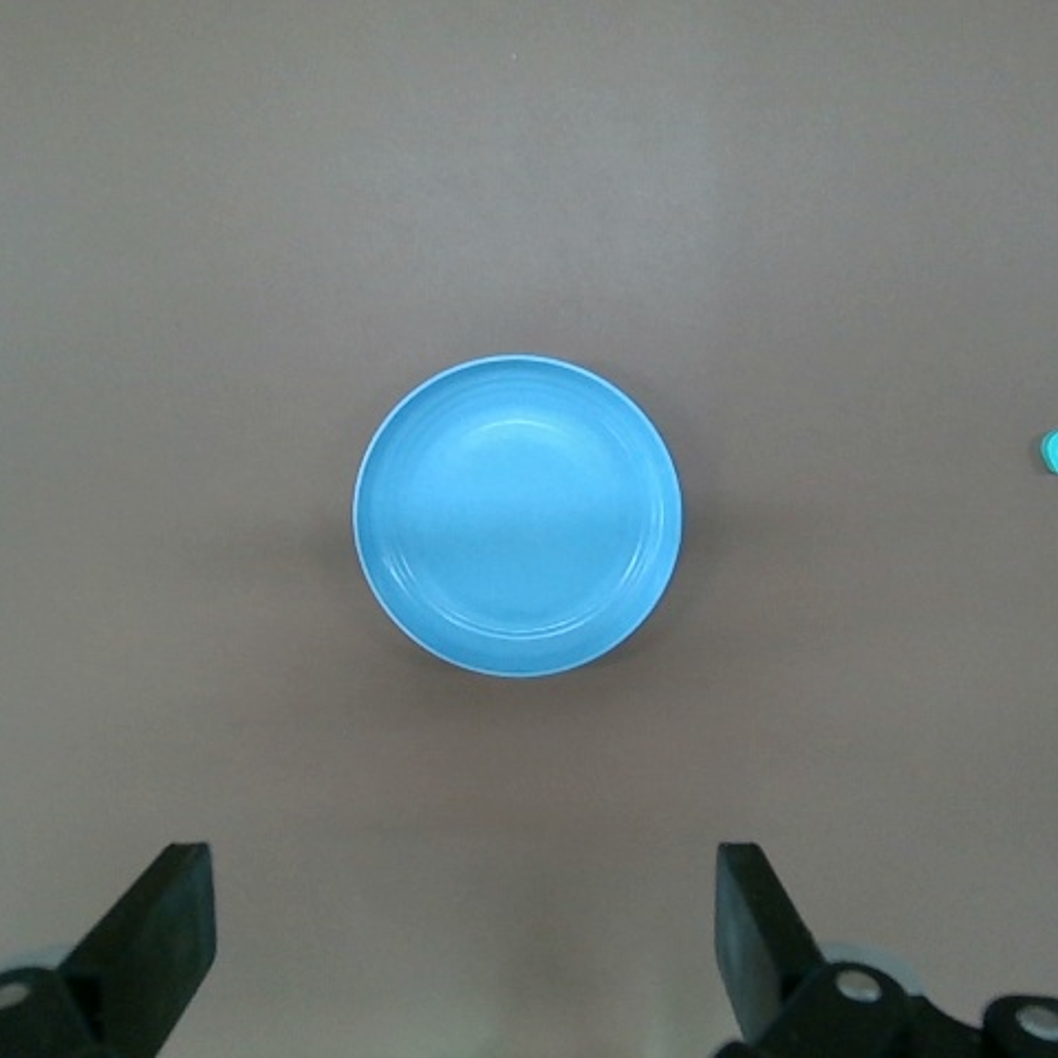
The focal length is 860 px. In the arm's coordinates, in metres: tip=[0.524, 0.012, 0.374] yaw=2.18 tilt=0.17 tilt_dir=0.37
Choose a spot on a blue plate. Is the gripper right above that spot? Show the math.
Blue plate: at (516, 508)
Spot straight below the gripper: (527, 485)
Gap right in the picture ≈ -0.007 m
Gap up in the picture ≈ -0.013 m
Picture right, in the arm's axes = (cos(yaw), sin(yaw)) = (cos(2.18), sin(2.18)) = (-0.572, 0.820)
Picture up, in the arm's axes = (-sin(yaw), cos(yaw)) = (-0.820, -0.572)
Move = gap right × picture right + gap up × picture up = -0.007 × (-0.572, 0.820) + (-0.013) × (-0.820, -0.572) = (0.015, 0.002) m
Goal = tip + move = (0.524, 0.012) + (0.015, 0.002) = (0.539, 0.014) m
Length of the move = √(0.015² + 0.002²) = 0.015 m
Lined up (within 0.02 m)? 0.015 < 0.02, so yes
